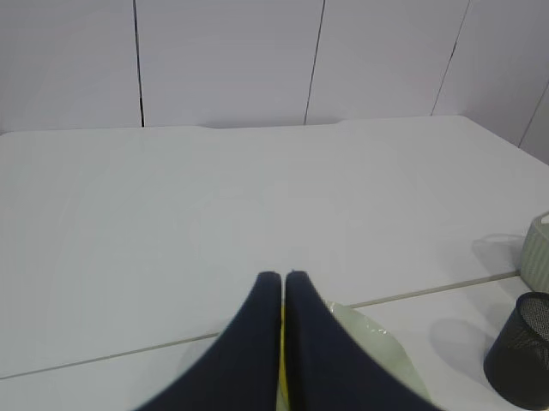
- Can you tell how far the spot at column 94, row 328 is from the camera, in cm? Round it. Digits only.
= 51
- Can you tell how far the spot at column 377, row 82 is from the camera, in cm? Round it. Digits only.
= 111
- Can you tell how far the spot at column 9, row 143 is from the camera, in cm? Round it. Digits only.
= 86
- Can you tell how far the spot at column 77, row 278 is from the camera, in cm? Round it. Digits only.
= 57
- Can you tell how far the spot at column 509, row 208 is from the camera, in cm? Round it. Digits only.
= 84
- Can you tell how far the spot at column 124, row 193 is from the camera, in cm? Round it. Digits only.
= 75
